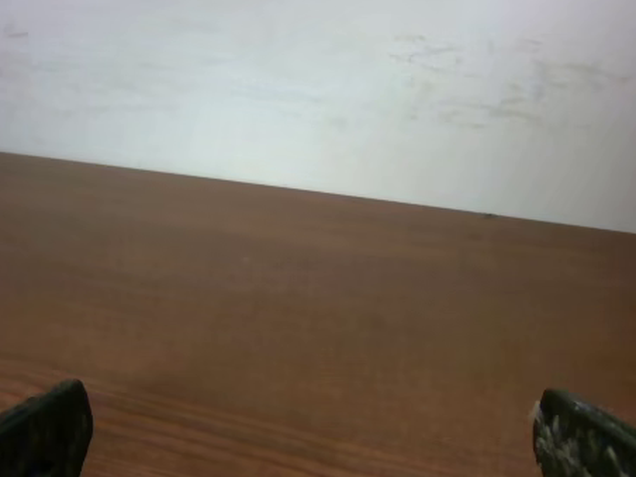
Do you think pixel <512, 401> or pixel <517, 231> is closer to the camera?
Closer: pixel <512, 401>
how far behind pixel <617, 362>, depth-wise, is pixel <427, 24>, in centimetres? A rough figure will do.
Just about 15 centimeters.
Find the depth of pixel <455, 125>. In centimetres, please. A rough figure will do.
56 centimeters.
please estimate depth for pixel <273, 384>
In centimetres, please. A rough figure will do.
Close to 32 centimeters.
please estimate depth for pixel <147, 293>
In centimetres, please. A rough figure will do.
About 41 centimeters.
How far do you reckon pixel <427, 24> is from pixel <617, 362>, in centimetres? A rough figure will do.
Straight line: 39 centimeters.
